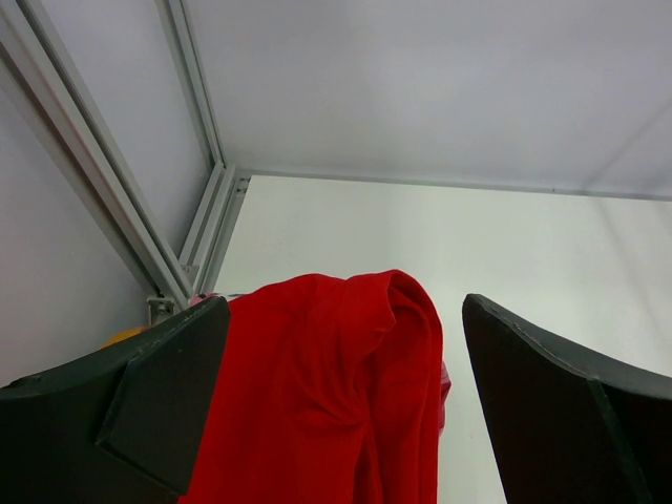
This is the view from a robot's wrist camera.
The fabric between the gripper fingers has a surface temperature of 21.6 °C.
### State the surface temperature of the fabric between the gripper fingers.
The fabric's surface temperature is 21.6 °C.

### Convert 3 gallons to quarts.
12 quarts

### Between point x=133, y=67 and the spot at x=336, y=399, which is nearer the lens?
Should be the spot at x=336, y=399.

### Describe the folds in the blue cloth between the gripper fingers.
The cloth is red, not blue.

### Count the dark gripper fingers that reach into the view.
There are two dark gripper fingers in view.

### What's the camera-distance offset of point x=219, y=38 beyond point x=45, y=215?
Around 9 inches, I think.

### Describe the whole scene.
A piece of bright red fabric rises between two dark gripper fingers. Behind it are plain white and grey surfaces, with metal framing on the left. A bit of something yellow-orange shows near the left finger.

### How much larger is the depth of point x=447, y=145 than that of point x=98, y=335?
Close to 11 inches.

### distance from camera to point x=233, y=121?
About 27 inches.

